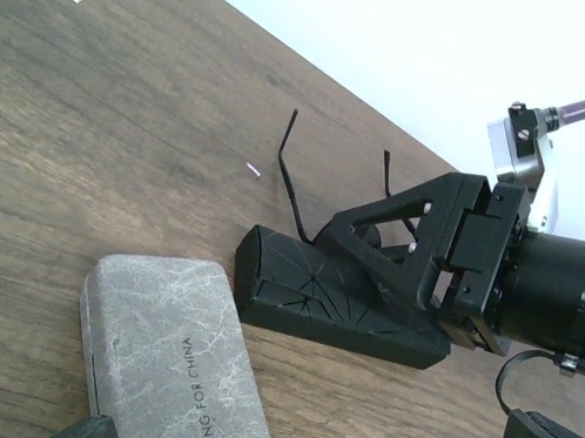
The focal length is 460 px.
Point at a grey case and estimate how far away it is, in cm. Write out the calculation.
Pixel: (167, 361)
Endpoints: (107, 414), (258, 396)
Apparent span = √((258 − 107)² + (414 − 396)²) = 152 px
Physical span ≈ 6.5 cm
Depth = focal length × physical span ÷ apparent span = 460 × 6.5 ÷ 152 = 19.7 cm
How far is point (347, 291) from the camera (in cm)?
29.3
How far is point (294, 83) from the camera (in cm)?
47.9
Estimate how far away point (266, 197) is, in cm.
35.1
